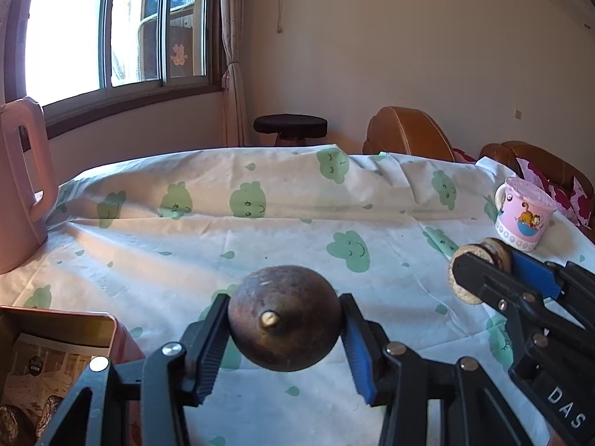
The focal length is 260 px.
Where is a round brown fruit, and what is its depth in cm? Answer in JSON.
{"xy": [285, 325], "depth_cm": 8.7}
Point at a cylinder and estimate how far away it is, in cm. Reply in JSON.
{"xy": [493, 250], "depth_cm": 10.1}
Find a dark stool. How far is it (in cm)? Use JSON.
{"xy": [290, 126], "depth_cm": 182.0}
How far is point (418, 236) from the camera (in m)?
0.281
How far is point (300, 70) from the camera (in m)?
2.017
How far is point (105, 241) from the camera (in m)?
0.250
